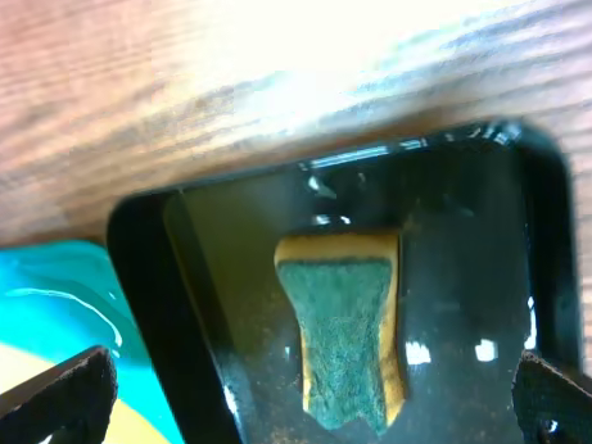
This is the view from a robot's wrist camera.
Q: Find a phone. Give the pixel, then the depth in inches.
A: I can't tell, because I don't see any phone.
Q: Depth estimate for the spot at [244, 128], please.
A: about 7.8 inches
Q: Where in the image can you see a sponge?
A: [342, 329]
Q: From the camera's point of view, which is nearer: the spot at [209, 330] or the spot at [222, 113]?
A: the spot at [222, 113]
